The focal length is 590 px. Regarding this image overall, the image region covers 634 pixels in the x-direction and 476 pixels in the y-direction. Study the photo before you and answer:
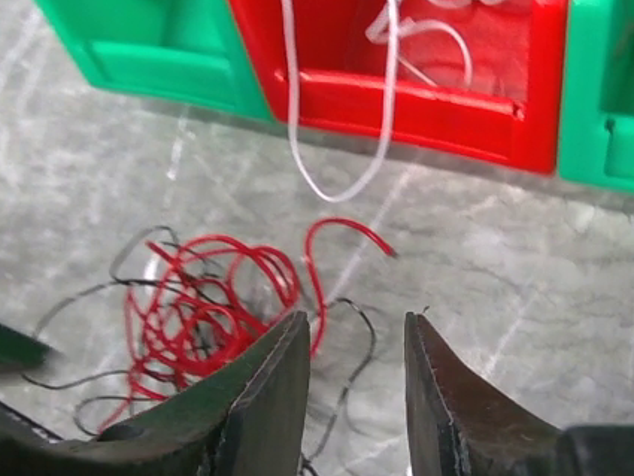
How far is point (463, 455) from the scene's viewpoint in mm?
63

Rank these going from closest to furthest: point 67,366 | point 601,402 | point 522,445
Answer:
point 522,445 < point 601,402 < point 67,366

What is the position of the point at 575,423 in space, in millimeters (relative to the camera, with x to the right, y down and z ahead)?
(99, 71, 214)

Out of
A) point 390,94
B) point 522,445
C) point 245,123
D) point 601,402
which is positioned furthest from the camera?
point 245,123

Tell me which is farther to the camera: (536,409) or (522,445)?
(536,409)

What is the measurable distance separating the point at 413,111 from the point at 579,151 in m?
0.060

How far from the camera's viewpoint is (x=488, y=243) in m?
0.235

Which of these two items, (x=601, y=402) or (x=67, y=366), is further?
(x=67, y=366)

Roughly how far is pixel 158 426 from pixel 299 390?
61 millimetres

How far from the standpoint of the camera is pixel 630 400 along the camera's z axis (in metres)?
0.204

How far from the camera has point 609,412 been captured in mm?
208

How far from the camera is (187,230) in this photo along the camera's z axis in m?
0.320

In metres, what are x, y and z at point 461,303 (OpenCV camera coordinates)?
(0.060, 0.027, 0.240)

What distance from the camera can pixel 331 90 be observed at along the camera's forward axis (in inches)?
8.88

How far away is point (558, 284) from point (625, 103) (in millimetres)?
71

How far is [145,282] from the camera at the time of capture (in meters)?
0.333

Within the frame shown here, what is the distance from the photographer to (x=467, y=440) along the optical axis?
68mm

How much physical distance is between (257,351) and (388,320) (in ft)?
0.486

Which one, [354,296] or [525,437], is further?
[354,296]

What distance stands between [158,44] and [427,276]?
19.8 cm

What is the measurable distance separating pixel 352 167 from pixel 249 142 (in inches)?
2.40

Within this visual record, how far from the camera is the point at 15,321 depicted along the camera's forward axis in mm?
394

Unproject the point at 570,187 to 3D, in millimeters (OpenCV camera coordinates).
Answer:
(98, -20, 219)
